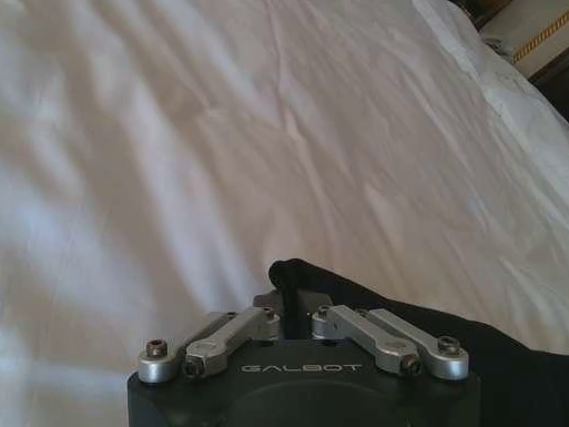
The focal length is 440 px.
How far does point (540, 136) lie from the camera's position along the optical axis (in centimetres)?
111.7

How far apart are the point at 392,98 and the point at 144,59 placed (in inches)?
16.88

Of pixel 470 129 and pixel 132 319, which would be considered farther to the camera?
pixel 470 129

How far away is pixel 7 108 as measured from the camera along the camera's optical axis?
20.7 cm

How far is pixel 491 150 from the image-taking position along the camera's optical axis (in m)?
0.908

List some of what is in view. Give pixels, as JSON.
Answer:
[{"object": "black cloth", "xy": [529, 397]}]

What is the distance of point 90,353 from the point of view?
0.171 meters

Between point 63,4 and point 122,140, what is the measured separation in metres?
0.123

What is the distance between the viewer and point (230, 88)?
0.366 metres

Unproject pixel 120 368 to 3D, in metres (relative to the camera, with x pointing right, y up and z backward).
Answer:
(-0.067, -0.063, -0.175)

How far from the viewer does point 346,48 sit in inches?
25.46

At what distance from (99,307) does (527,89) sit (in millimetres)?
1534

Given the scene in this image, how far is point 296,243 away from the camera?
0.276 meters

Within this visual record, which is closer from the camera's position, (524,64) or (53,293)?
(53,293)

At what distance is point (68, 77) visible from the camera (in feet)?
0.809

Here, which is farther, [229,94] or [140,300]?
[229,94]

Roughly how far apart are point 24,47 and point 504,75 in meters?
1.452

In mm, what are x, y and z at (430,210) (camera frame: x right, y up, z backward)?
(169, 4, -513)
